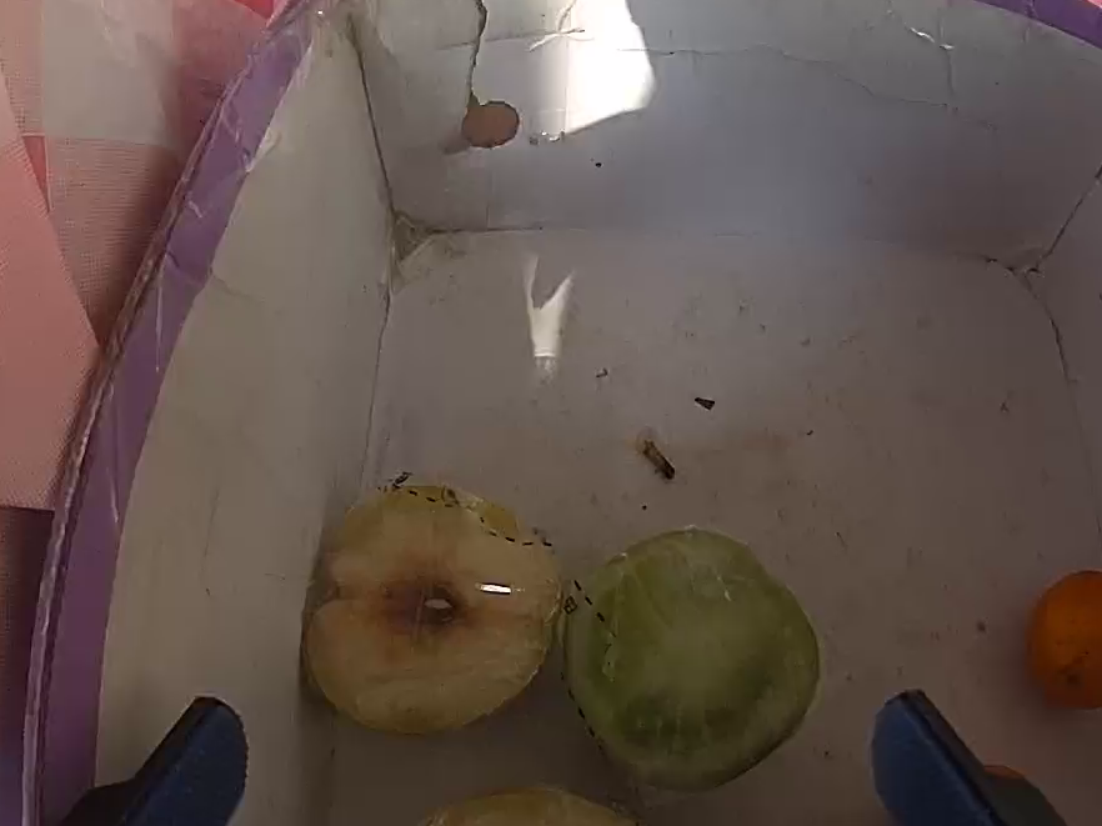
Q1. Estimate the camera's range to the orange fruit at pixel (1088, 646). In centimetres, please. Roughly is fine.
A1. 17

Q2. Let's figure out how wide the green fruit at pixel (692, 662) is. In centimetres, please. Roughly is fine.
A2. 5

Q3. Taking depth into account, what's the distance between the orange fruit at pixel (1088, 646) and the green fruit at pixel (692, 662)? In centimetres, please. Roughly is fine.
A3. 11

